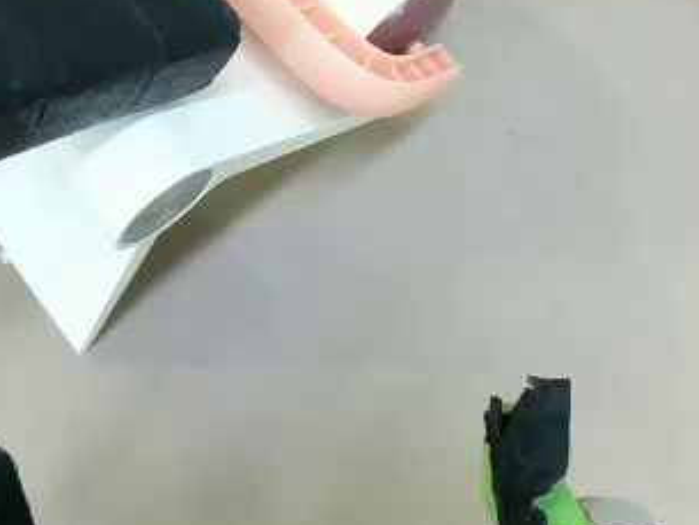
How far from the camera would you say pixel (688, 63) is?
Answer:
245 mm
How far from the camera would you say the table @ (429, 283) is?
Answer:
239 mm
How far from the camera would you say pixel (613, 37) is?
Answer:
245 mm
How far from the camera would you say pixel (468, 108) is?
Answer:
243 mm
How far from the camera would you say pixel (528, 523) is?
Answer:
116 mm
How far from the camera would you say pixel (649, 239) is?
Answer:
241 mm
